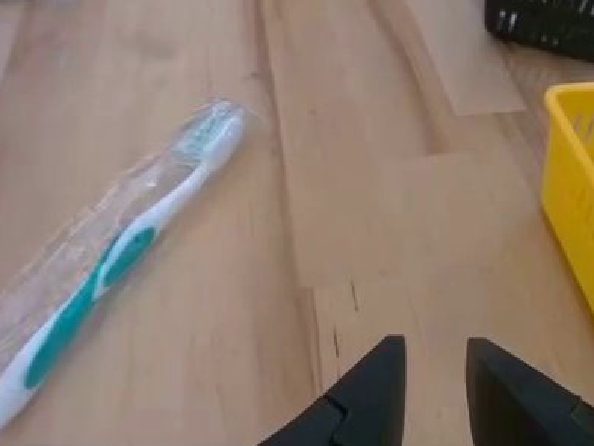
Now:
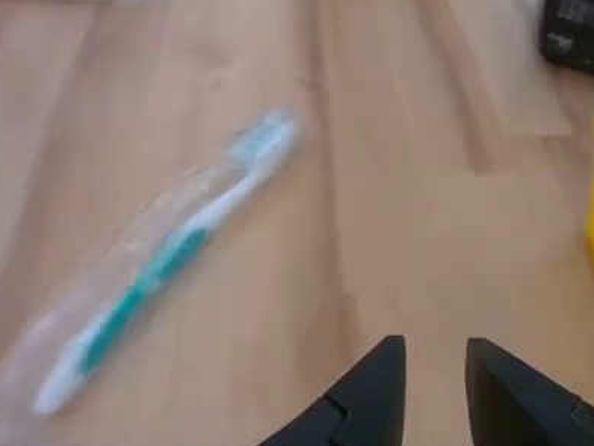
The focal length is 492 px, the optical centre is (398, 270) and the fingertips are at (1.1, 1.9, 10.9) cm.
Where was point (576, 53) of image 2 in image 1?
[525, 29]
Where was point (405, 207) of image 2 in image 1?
[361, 194]
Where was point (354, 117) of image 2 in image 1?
[305, 105]
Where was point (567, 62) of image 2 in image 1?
[518, 39]
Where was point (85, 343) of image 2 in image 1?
[29, 356]
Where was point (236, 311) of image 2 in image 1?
[190, 310]
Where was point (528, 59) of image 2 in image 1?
[479, 38]
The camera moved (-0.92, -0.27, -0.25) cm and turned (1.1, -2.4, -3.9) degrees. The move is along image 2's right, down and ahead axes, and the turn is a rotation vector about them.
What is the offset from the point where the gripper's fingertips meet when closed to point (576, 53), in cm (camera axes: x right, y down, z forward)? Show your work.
Same point in image 1: (525, 29)
Lens distortion: small
Corrected for the turn = (525, 29) rotated by (-1.1, 2.4, 3.9) degrees = (562, 48)
Disparity in x = 562 - 576 = -14 px
Pixels from centre = 562 - 398 = 164 px
Depth = (focal length × move right - pixels from centre × move ahead) / disparity = (492 × (-0.92) - 164 × (-0.25)) / (-14) = (-452.64 - (-41)) / (-14) = -411.64 / (-14) = 29.4 cm
Right of the camera ≈ 10.8 cm
Down from the camera ≈ -13.1 cm
Offset = (right, down, depth) - fingertips = (10.8, -13.1, 29.4) - (1.1, 1.9, 10.9) = (9.7, -15.0, 18.5) cm
Is that point where the fingertips would close? no
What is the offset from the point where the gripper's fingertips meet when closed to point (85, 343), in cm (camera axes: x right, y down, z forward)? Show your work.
Same point in image 1: (29, 356)
Lens distortion: small
Corrected for the turn = (29, 356) rotated by (-1.1, 2.4, 3.9) degrees = (54, 339)
Disparity in x = 54 - 85 = -31 px
Pixels from centre = 54 - 398 = -344 px
Depth = (focal length × move right - pixels from centre × move ahead) / disparity = (492 × (-0.92) - (-344) × (-0.25)) / (-31) = (-452.64 - 86) / (-31) = -538.64 / (-31) = 17.4 cm
Right of the camera = (x - centre x) × depth / focal length = (85 - 398) × 17.4 / 492 = -11.1 cm
Down from the camera = (y - centre y) × depth / focal length = (343 - 270) × 17.4 / 492 = 2.6 cm
Offset = (right, down, depth) - fingertips = (-11.1, 2.6, 17.4) - (1.1, 1.9, 10.9) = (-12.2, 0.7, 6.5) cm
Is that point where the fingertips would close? no
